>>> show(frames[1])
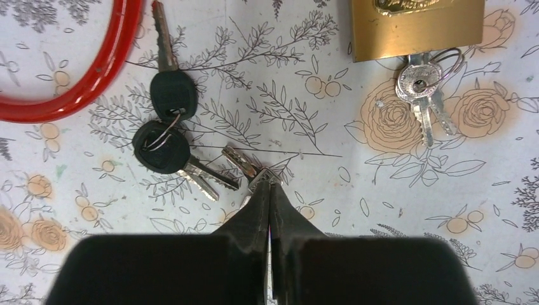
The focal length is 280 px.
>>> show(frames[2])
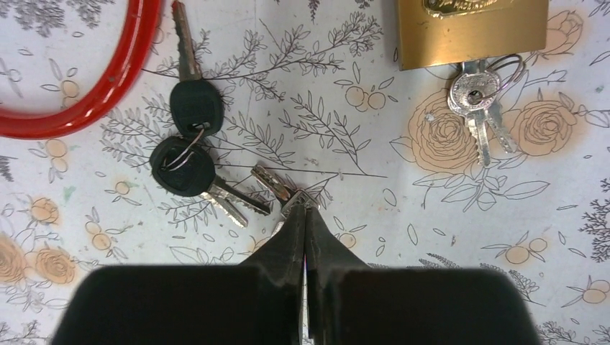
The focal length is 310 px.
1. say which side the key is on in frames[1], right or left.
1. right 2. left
2. left
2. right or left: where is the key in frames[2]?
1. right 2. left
2. left
